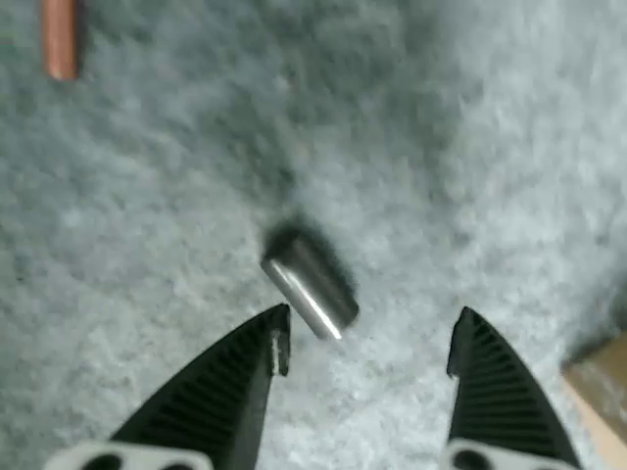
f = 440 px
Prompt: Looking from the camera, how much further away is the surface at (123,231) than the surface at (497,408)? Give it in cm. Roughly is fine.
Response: approximately 5 centimetres

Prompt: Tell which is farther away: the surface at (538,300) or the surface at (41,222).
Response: the surface at (538,300)

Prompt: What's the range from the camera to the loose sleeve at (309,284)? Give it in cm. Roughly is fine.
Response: approximately 14 centimetres

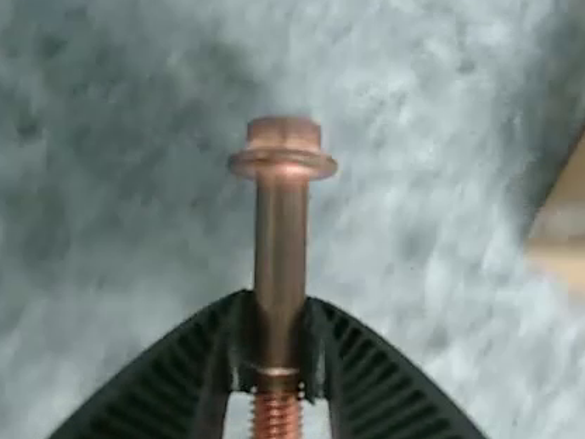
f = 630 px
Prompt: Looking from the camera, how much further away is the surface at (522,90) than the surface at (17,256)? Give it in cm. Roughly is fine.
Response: approximately 3 centimetres

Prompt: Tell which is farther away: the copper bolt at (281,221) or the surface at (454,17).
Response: the surface at (454,17)

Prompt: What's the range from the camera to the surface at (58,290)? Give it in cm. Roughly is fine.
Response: approximately 15 centimetres

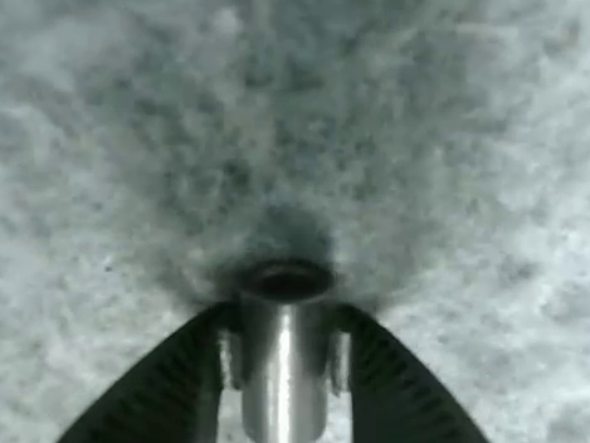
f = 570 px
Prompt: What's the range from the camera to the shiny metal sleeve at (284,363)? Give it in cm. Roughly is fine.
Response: approximately 11 centimetres

